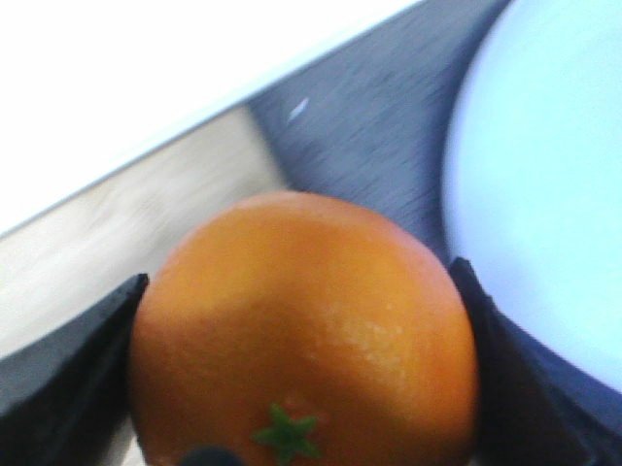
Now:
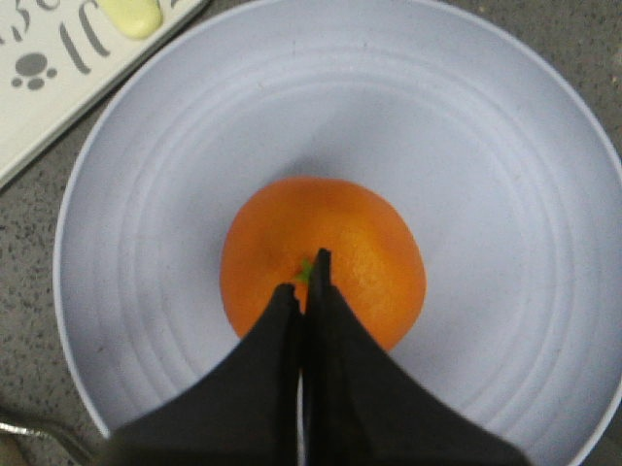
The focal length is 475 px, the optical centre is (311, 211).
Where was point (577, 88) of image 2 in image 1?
out of view
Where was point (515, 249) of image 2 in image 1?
out of view
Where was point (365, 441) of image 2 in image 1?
on the gripper
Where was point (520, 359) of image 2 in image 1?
out of view
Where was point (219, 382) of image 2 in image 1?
on the gripper
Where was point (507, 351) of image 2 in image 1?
out of view
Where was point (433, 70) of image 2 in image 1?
out of view
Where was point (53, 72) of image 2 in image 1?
out of view
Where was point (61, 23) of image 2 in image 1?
out of view
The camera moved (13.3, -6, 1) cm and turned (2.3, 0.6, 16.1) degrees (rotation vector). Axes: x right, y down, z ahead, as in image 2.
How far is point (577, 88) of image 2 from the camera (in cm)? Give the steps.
Match in image 1: out of view, so can't triangulate
Estimated depth ~ 22.8 cm
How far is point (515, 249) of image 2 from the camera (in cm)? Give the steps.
Match in image 1: out of view, so can't triangulate
Estimated depth ~ 21.3 cm
